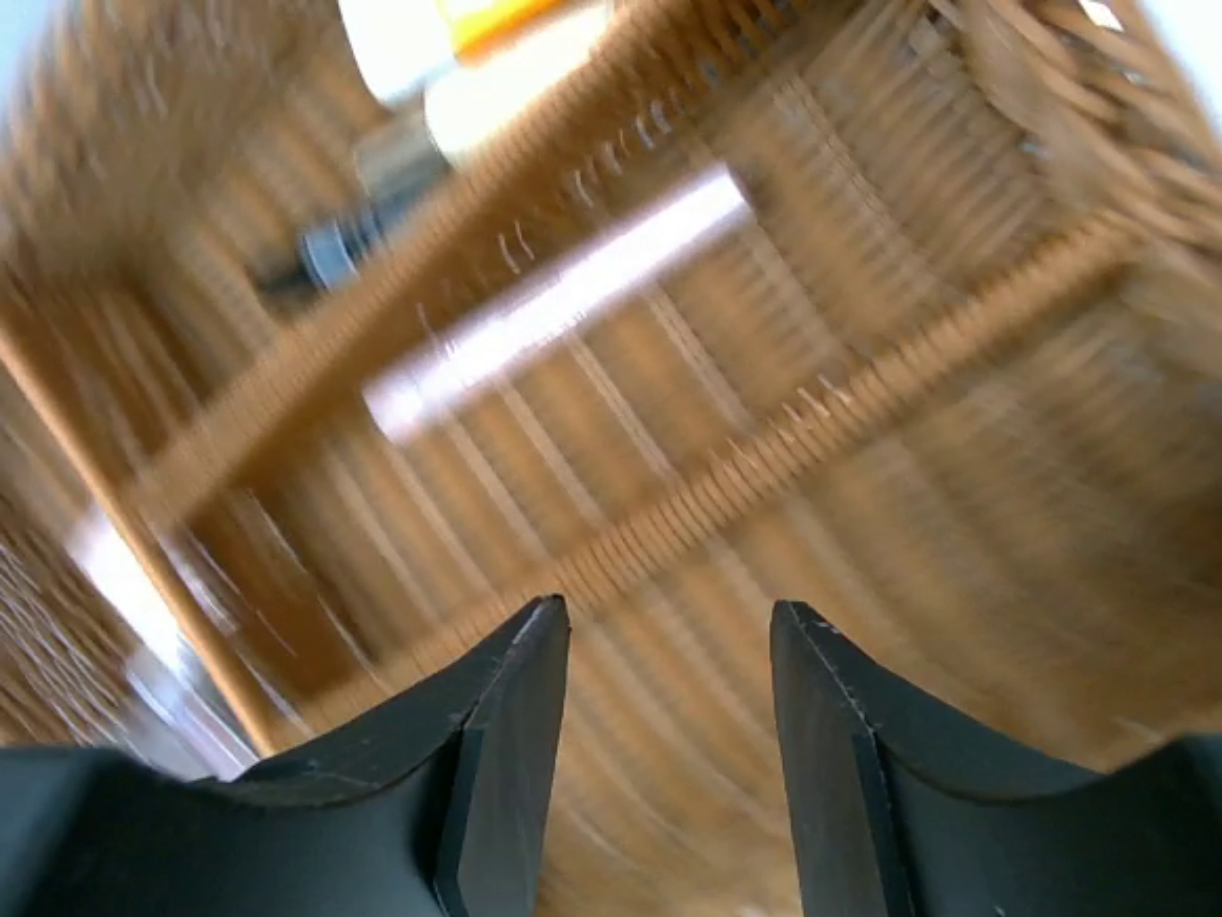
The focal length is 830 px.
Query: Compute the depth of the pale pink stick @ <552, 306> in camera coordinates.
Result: 9.1 inches.
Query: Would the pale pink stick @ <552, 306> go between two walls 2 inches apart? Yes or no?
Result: Yes.
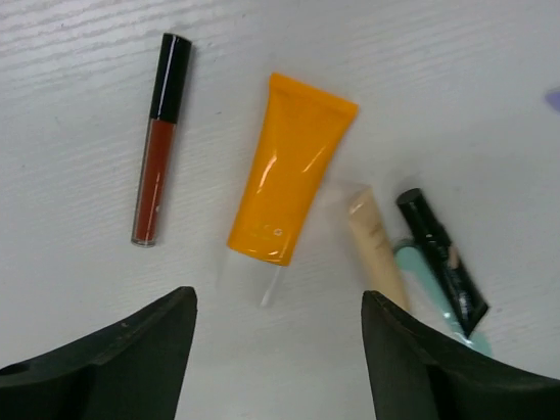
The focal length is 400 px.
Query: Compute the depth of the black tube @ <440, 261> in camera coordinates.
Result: 8.8 inches.
